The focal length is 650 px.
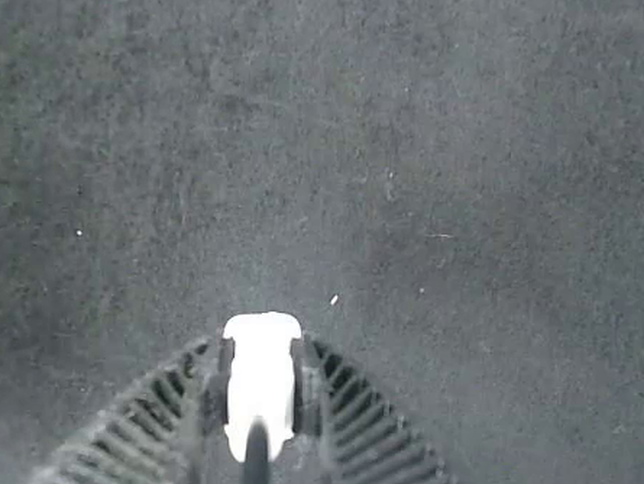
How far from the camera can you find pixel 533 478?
186 mm

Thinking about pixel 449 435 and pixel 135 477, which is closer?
pixel 135 477

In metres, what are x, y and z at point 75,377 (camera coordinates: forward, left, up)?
(0.173, 0.065, -0.036)

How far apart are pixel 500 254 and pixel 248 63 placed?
0.09 m

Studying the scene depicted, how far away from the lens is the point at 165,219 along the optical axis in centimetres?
17.3

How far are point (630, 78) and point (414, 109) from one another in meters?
0.06

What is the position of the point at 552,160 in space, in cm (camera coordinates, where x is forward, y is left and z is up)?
(18.2, -6.4, 2.3)

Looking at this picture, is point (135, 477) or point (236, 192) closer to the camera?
point (135, 477)

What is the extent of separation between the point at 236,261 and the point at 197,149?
0.102 feet

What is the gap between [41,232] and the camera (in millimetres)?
170

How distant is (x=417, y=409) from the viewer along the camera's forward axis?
18.2 centimetres

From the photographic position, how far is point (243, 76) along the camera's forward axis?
173 mm

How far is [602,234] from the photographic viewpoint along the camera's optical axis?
0.18 m

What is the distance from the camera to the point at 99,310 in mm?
173

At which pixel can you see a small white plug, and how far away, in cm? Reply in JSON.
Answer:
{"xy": [262, 399], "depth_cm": 11.9}

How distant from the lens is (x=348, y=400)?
0.11 meters

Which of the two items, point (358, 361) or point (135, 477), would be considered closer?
point (135, 477)

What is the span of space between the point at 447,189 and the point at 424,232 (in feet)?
0.04
